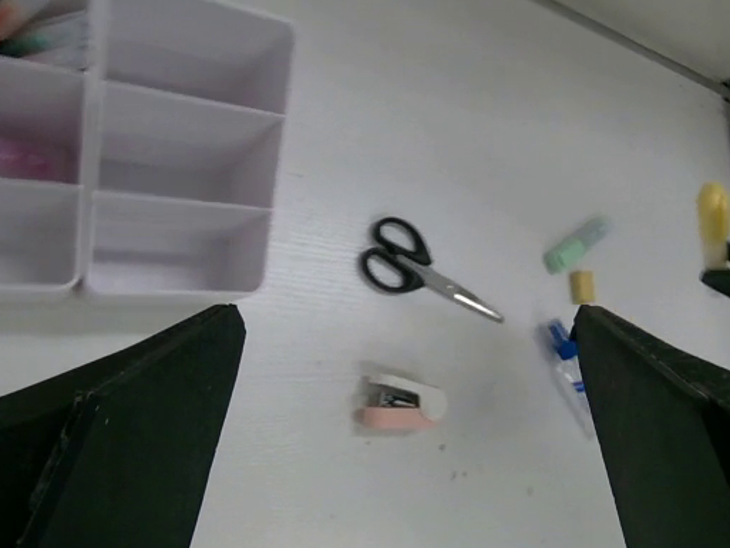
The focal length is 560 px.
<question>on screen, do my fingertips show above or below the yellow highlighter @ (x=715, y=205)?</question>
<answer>Below</answer>
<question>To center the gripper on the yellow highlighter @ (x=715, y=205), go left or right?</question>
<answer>Right</answer>
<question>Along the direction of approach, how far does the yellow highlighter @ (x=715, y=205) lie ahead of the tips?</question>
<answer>Approx. 17.1 cm</answer>
